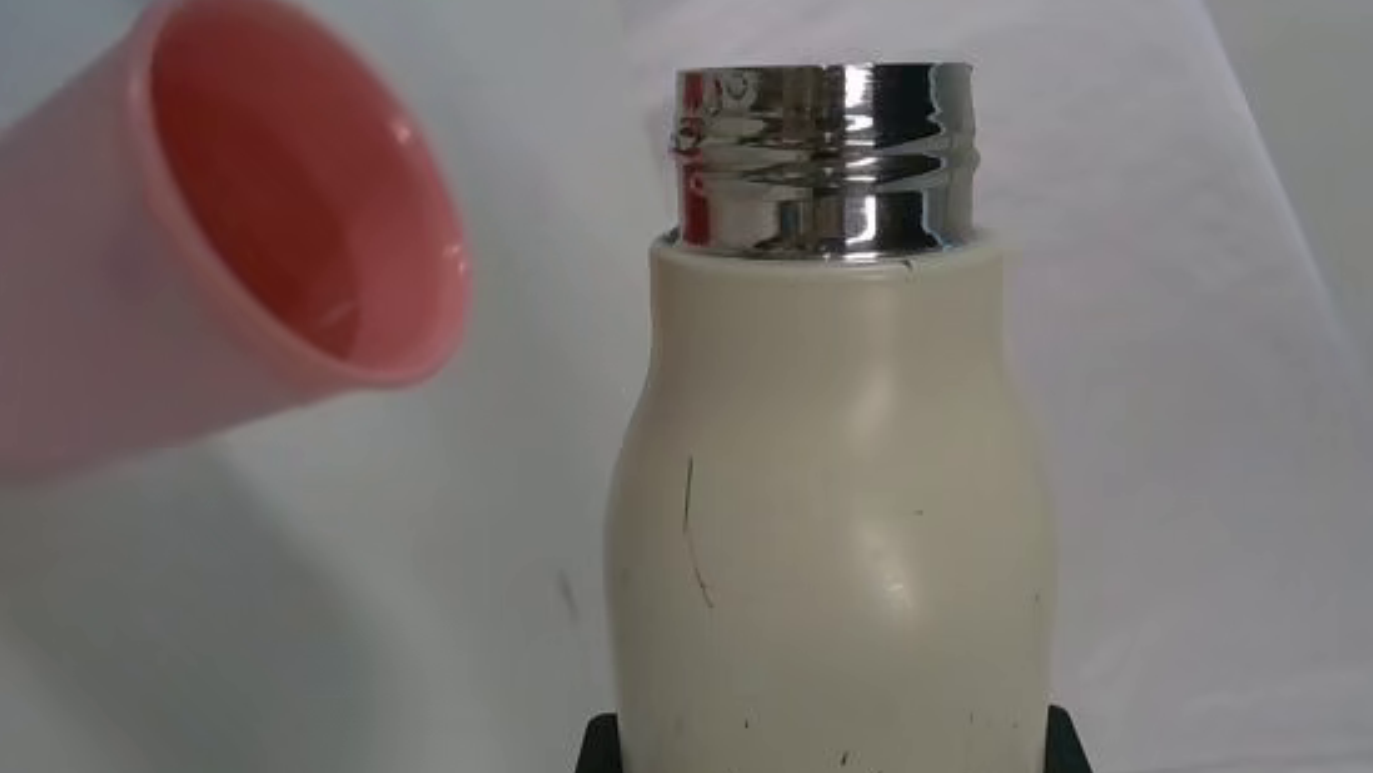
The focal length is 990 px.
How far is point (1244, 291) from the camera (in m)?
0.481
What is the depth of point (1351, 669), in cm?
43.3
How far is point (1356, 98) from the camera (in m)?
0.682
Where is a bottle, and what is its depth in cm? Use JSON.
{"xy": [829, 564], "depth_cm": 12.0}
